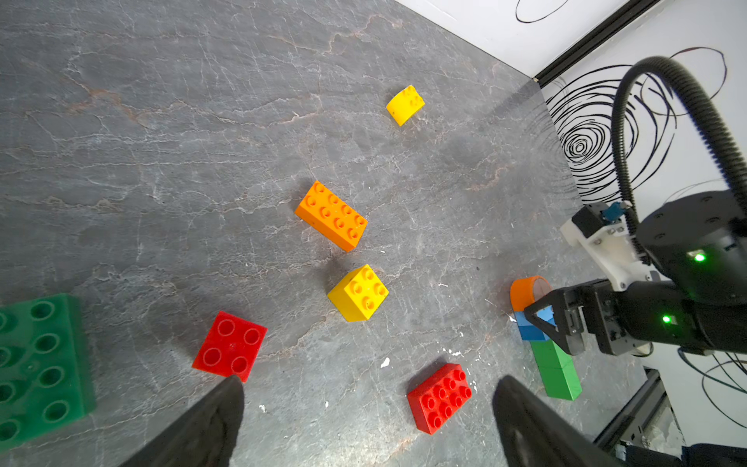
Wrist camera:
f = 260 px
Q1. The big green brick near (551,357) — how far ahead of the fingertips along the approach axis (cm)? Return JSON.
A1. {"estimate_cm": 18.3}

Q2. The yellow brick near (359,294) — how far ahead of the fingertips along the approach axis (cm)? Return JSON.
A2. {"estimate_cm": 10.5}

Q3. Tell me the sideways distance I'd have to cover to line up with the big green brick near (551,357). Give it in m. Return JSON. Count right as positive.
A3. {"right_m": 0.245}

